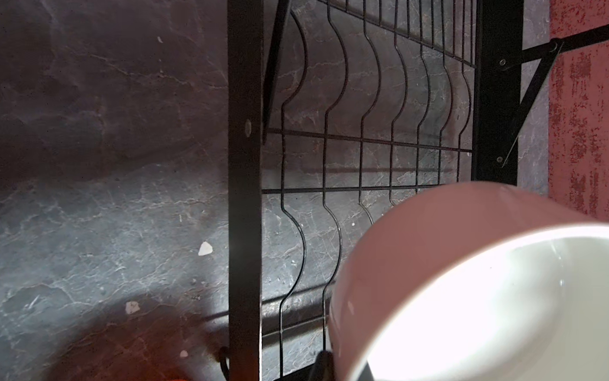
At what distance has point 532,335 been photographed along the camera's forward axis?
4.35 inches

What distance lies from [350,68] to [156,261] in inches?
7.89

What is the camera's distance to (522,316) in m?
0.111

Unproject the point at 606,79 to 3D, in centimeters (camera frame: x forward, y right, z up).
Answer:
(45.1, 52.6, 18.2)

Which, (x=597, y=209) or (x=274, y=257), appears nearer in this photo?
(x=274, y=257)

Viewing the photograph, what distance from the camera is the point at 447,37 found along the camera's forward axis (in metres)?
0.322

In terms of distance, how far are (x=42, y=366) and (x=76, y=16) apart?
168 mm

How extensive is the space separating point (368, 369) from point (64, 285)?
167 mm

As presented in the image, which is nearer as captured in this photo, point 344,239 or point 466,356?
point 466,356

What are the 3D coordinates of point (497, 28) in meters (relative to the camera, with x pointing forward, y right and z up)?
(0.293, 0.207, 0.162)

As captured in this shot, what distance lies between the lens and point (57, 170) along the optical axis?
0.166 meters

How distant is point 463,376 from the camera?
11.8cm

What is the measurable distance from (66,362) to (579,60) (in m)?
0.765

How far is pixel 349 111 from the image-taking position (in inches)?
10.04

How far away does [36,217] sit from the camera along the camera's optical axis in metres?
0.163

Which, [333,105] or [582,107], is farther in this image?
[582,107]

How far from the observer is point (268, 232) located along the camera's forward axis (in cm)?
22.3
